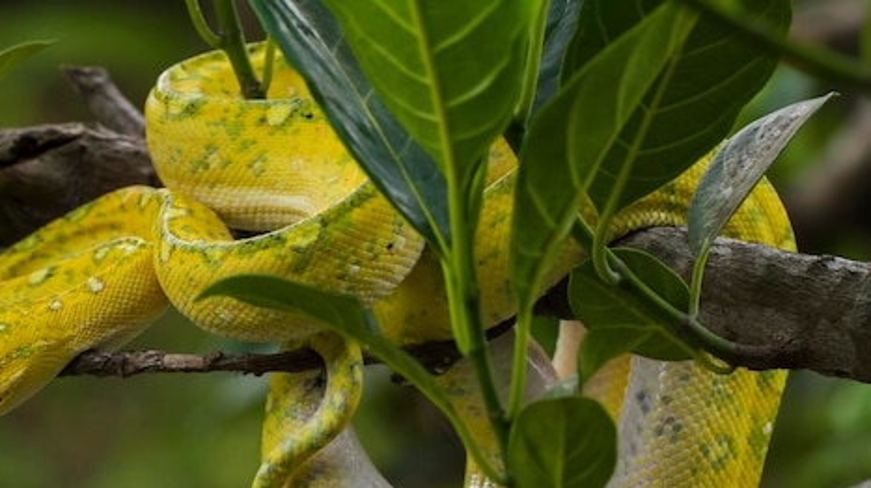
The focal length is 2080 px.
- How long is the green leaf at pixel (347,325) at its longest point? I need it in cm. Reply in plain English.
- The length of the green leaf at pixel (347,325) is about 8.5 centimeters.
